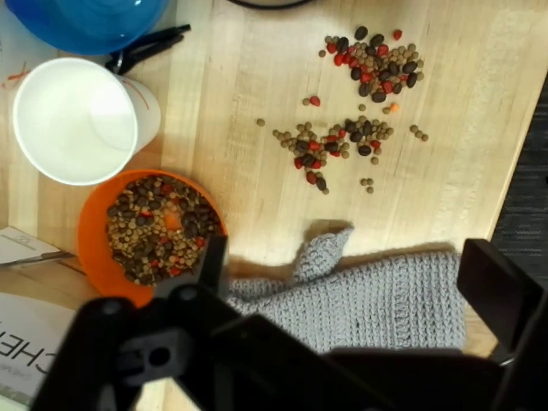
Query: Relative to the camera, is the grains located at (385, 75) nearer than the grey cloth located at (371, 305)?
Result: yes
